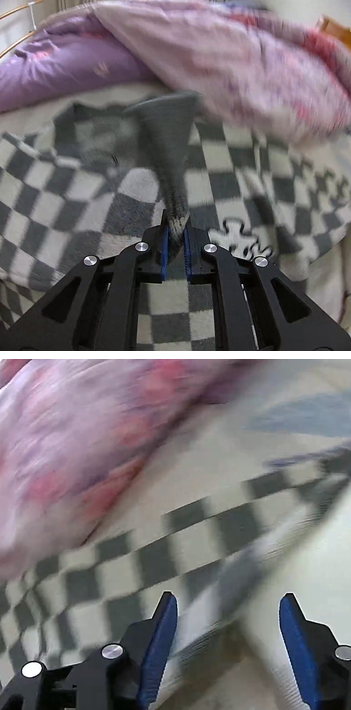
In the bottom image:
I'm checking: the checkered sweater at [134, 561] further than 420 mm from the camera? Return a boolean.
false
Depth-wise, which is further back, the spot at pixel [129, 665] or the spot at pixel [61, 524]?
the spot at pixel [61, 524]
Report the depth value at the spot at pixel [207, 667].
246 mm
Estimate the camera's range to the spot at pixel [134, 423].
366 mm
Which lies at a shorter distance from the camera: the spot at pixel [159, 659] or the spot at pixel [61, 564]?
the spot at pixel [159, 659]
